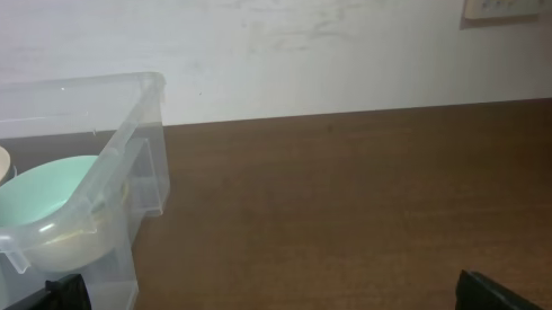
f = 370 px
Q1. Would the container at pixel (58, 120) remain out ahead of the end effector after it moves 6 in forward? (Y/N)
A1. Y

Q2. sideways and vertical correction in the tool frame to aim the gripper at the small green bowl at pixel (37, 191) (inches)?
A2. left: 8.9 and down: 4.2

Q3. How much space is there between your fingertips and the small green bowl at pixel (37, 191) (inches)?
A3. 13.7

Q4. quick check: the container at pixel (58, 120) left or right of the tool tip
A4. left

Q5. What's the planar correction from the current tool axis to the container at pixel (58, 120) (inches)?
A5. left: 9.5 and down: 2.4

